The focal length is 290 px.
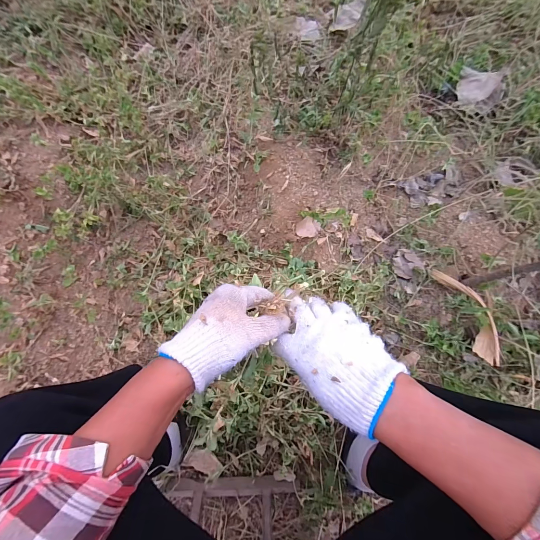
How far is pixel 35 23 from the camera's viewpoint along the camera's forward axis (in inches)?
27.61

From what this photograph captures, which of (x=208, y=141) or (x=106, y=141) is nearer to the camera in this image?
(x=106, y=141)

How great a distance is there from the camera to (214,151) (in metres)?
0.79

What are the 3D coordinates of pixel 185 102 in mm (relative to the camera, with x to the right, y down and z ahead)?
(-231, -458, 796)

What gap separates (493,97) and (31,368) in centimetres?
132.9

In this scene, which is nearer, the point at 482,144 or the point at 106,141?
the point at 106,141

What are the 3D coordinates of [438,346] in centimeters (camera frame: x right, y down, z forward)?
(38.5, 17.6, 66.4)

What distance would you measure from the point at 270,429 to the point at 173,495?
28.2 centimetres

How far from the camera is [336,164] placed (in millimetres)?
777

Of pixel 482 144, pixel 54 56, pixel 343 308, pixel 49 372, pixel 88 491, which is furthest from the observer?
pixel 482 144

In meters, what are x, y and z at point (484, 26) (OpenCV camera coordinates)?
(0.662, -0.752, 0.896)

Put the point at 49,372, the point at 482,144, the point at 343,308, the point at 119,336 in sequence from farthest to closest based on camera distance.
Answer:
the point at 482,144
the point at 119,336
the point at 49,372
the point at 343,308

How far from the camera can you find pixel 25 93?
60.6 centimetres

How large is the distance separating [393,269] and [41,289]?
807 mm

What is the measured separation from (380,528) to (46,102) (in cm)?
100.9

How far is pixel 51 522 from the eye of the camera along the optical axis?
0.667ft

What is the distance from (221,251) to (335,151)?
1.328ft

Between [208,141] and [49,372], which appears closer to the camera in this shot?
[49,372]

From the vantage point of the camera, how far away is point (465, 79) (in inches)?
34.91

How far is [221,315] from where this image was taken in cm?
27.0

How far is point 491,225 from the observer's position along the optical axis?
76.8 centimetres

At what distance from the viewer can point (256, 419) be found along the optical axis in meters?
0.55
